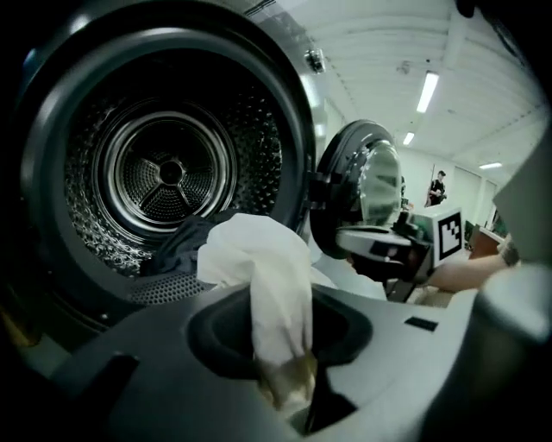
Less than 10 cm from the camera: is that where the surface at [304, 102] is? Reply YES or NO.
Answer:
NO
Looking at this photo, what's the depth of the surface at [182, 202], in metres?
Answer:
0.492 m
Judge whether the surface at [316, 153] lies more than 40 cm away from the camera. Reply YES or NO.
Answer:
NO
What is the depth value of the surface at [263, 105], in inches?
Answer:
12.5 in
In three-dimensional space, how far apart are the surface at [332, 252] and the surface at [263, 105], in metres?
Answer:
0.508 m
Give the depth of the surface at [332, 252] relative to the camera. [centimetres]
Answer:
39.6 cm
